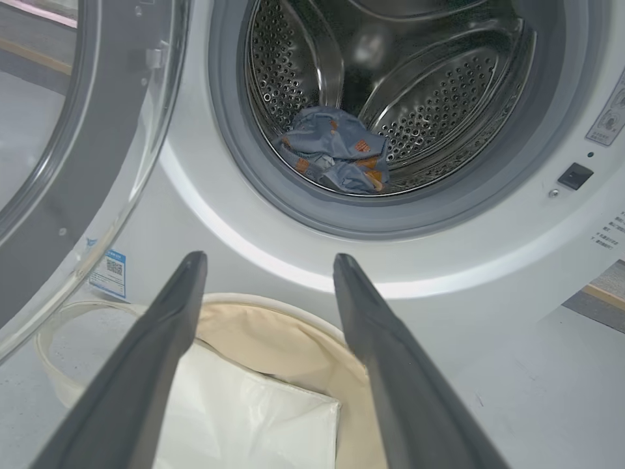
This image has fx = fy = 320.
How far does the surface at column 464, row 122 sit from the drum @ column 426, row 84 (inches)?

4.2

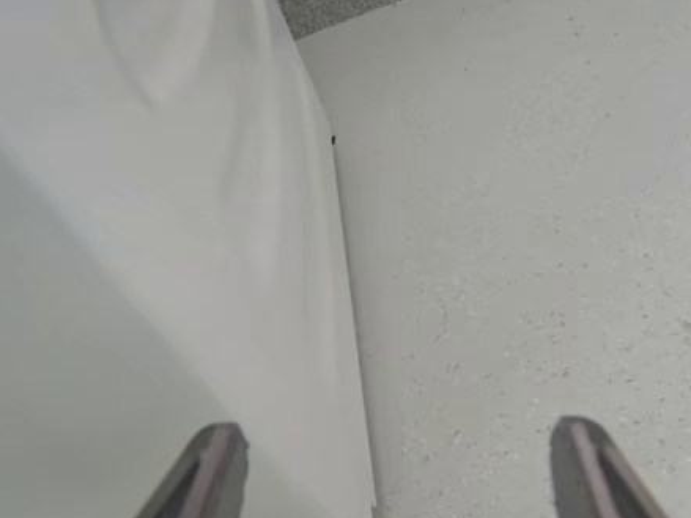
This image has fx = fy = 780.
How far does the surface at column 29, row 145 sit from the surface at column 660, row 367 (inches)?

15.4

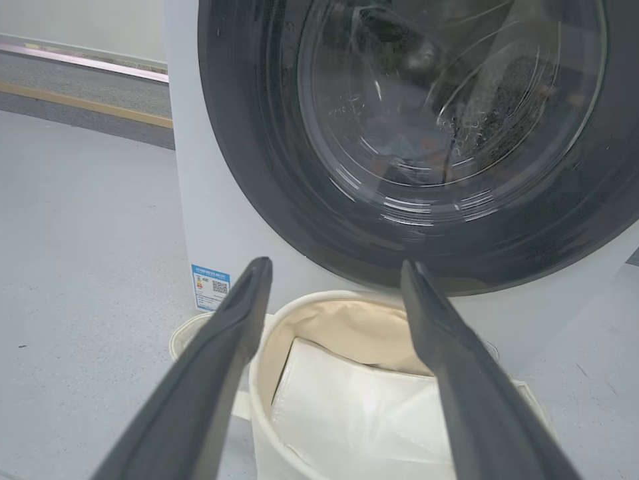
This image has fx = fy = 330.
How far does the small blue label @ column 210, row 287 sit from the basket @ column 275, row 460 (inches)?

14.0

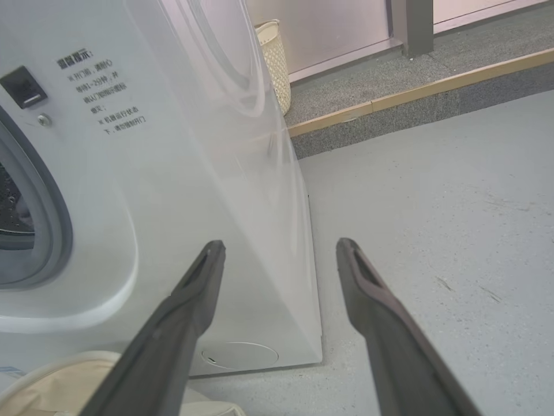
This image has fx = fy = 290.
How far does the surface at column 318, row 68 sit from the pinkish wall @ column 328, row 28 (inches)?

5.2

